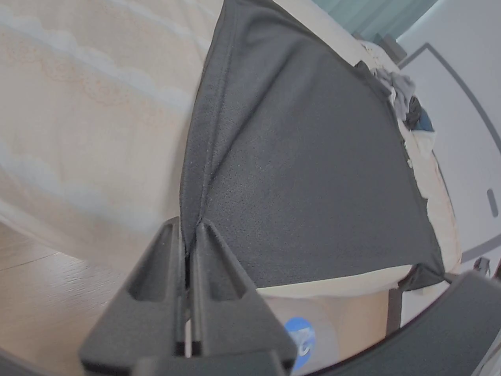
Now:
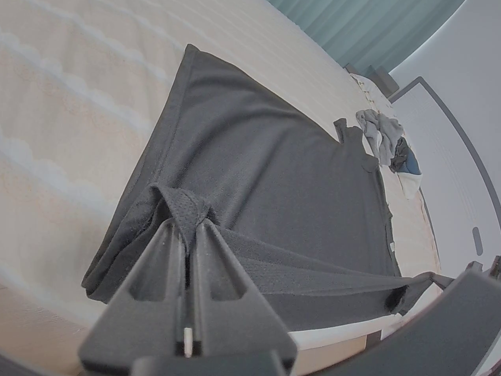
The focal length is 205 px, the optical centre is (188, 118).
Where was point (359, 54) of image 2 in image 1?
[365, 22]
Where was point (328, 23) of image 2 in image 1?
out of view
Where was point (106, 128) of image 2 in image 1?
[149, 29]
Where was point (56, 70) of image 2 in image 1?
out of view
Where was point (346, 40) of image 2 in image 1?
[352, 8]
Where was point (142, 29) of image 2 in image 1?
out of view
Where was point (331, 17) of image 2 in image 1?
out of view
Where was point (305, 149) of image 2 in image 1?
[332, 81]
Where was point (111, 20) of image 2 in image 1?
out of view
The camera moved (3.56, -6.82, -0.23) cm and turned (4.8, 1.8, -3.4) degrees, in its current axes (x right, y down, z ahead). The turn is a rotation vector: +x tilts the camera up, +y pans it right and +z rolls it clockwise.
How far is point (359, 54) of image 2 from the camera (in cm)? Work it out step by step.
Same point in image 1: (365, 22)
Lens distortion: too large to triangulate
Depth ≈ 143.5 cm
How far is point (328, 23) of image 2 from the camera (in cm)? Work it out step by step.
Same point in image 1: out of view, so can't triangulate
Depth ≈ 134.2 cm
